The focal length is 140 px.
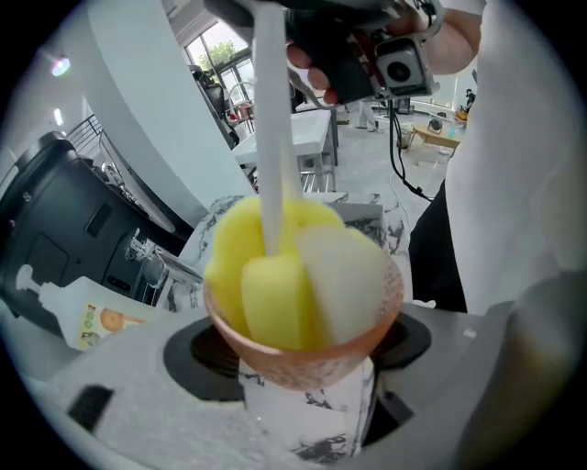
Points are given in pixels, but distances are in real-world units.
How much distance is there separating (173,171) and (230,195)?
0.20 metres

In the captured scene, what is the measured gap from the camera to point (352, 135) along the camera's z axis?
2.21 metres

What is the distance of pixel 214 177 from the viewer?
1.178 ft

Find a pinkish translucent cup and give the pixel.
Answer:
(316,354)

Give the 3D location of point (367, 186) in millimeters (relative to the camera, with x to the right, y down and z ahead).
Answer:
(763, -501, 1375)

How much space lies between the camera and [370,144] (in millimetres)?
1904

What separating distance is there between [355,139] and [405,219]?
184.5 centimetres

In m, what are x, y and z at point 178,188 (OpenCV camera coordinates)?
(-0.317, -0.118, 0.294)

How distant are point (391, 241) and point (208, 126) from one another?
20.60 inches

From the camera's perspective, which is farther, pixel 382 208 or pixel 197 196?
pixel 197 196

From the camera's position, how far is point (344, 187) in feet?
4.73

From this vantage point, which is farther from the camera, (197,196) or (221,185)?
(221,185)

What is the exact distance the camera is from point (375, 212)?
0.24m

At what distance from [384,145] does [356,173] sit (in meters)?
1.03

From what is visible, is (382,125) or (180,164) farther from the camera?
(382,125)

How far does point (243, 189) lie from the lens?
49.0 cm

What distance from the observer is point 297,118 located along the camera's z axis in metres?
0.85

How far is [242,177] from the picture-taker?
477mm
